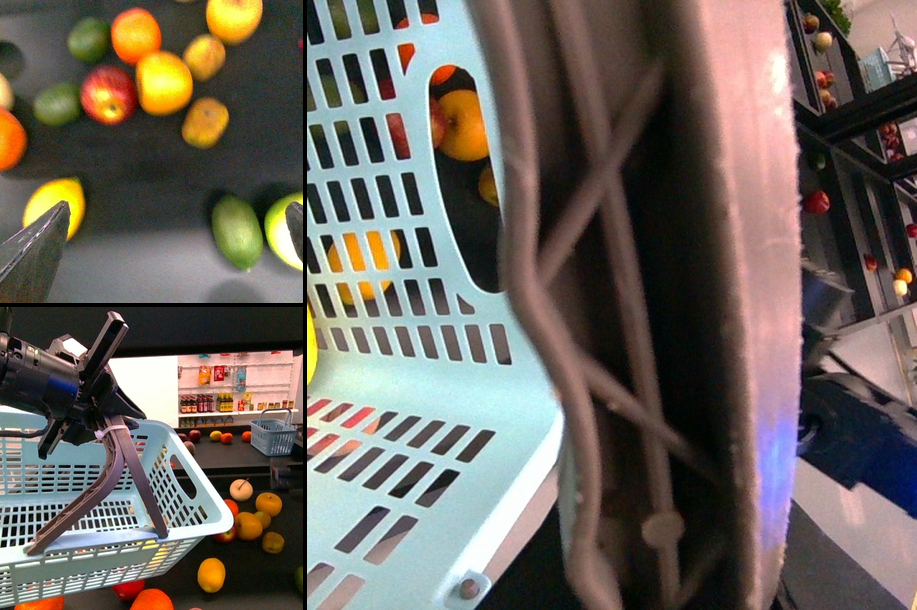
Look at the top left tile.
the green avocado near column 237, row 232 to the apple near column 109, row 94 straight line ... 21.2 centimetres
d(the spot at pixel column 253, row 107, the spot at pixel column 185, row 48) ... 13.2 centimetres
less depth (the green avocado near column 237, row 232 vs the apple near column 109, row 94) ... the green avocado
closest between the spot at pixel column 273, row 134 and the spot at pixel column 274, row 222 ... the spot at pixel column 274, row 222
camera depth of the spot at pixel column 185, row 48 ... 37.4 centimetres
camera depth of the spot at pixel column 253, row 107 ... 35.4 centimetres
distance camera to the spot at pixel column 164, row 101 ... 30.5 centimetres
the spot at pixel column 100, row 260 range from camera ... 30.2 centimetres
